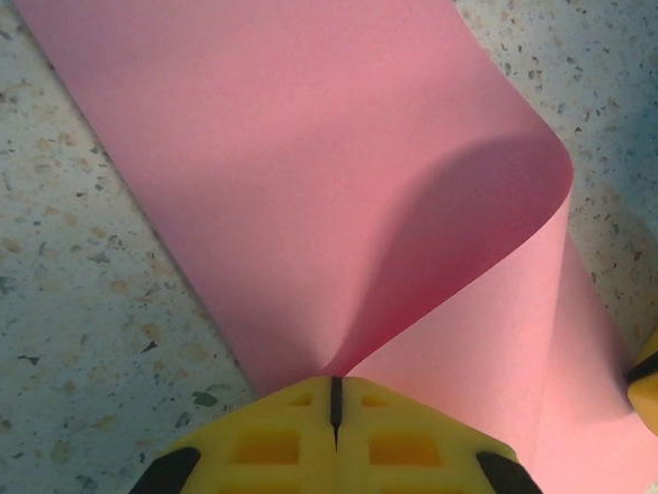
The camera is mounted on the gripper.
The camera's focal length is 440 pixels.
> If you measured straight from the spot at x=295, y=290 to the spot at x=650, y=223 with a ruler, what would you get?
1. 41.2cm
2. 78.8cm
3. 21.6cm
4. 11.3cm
4
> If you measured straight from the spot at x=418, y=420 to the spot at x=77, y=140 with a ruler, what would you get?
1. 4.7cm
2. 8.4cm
2
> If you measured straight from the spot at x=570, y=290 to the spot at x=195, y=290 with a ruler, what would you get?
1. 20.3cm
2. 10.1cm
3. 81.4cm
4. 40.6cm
2
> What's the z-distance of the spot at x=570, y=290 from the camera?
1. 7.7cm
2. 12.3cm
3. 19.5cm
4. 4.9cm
2
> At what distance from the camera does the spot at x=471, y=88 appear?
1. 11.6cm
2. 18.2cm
1
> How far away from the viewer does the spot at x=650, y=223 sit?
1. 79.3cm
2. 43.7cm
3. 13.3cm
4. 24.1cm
3
